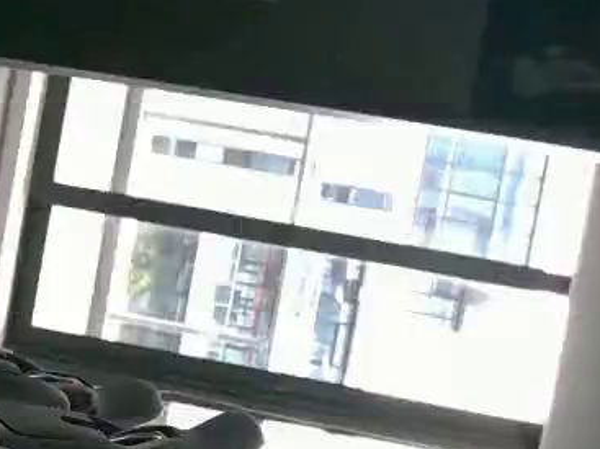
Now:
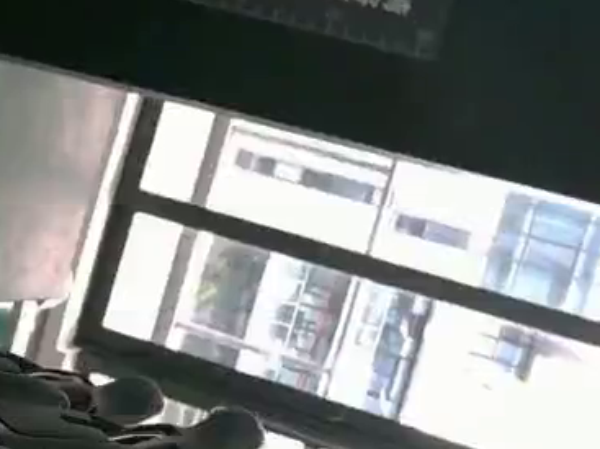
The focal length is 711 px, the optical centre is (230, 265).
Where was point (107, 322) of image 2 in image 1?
[37, 320]
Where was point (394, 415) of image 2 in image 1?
[339, 380]
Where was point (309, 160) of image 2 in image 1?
[227, 138]
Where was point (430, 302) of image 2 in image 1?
[362, 266]
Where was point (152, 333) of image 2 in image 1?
[87, 327]
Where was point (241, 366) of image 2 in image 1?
[184, 350]
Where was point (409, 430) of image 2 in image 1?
[354, 392]
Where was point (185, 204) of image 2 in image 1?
[104, 193]
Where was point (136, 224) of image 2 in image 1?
[55, 217]
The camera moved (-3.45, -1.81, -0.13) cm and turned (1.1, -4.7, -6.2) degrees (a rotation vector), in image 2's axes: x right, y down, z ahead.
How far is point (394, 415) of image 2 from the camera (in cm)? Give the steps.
Match in image 1: (339, 380)
Lens distortion: small
With the camera's turn undone = (339, 380) rotated by (-1.1, 4.7, 6.2) degrees = (386, 410)
Shift in x = 386 - 394 = -8 px, too small to triangulate
Depth by eye ≈ 218.3 cm
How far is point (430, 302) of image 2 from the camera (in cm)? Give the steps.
Match in image 1: (362, 266)
Lens distortion: small
With the camera's turn undone = (362, 266) rotated by (-1.1, 4.7, 6.2) degrees = (422, 298)
Shift in x = 422 - 430 = -8 px, too small to triangulate
Depth by eye ≈ 216.9 cm
